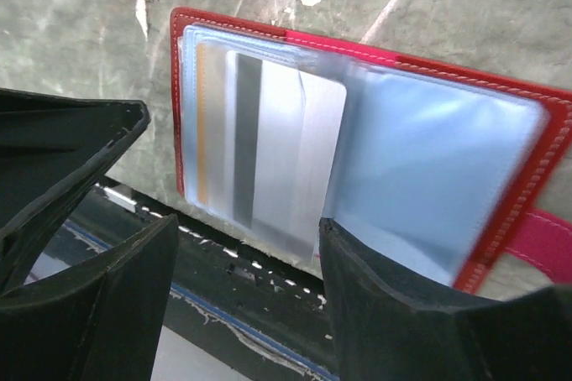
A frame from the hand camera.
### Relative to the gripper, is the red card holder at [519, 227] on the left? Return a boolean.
False

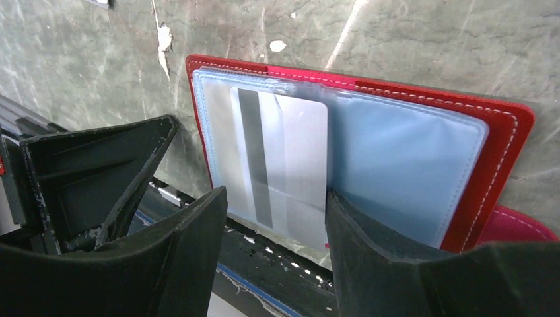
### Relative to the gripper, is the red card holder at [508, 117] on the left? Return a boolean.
False

